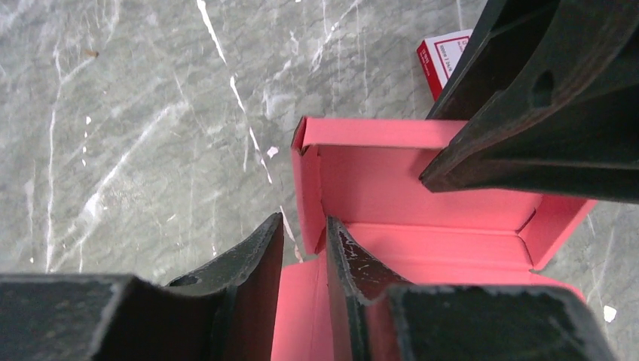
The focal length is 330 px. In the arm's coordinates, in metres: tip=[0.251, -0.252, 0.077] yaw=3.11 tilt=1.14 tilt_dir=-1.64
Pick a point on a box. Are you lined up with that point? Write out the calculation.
Box: at (440, 49)
Going straight down, the gripper lands at: (304, 225)
Error right in the picture ≈ 0.094 m
Error up in the picture ≈ 0.127 m
Picture right, in the arm's axes = (cos(yaw), sin(yaw)) = (cos(3.11), sin(3.11)) = (-1.000, 0.032)
Picture up, in the arm's axes = (-sin(yaw), cos(yaw)) = (-0.032, -1.000)
Move = error right · picture right + error up · picture up = 0.094 · (-1.000, 0.032) + 0.127 · (-0.032, -1.000) = (-0.098, -0.124) m
New position = tip + move = (0.251, -0.252) + (-0.098, -0.124) = (0.153, -0.376) m
Length of the move = √((-0.098)² + (-0.124)²) = 0.158 m
Lined up (within 0.02 m)? 0.158 ≥ 0.02, so no
